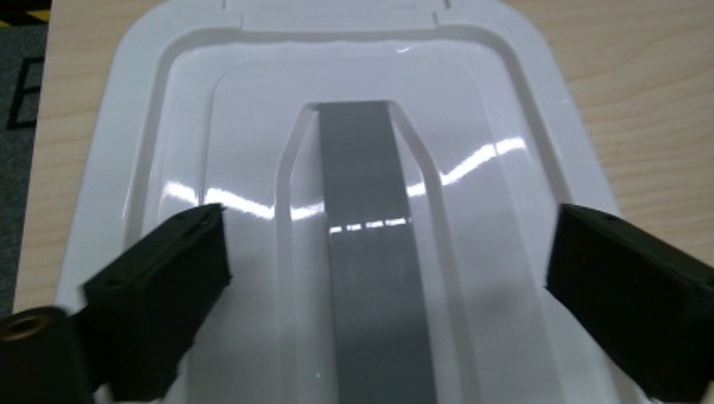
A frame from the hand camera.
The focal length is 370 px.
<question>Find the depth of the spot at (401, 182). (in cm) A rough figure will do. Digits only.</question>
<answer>12</answer>
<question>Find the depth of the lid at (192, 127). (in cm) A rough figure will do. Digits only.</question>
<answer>13</answer>
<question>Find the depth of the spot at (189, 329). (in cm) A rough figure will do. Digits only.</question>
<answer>7</answer>
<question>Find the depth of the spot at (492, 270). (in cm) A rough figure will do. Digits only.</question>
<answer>12</answer>
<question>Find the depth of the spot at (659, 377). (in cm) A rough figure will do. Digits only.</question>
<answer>7</answer>
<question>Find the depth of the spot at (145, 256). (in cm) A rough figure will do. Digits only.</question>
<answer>7</answer>
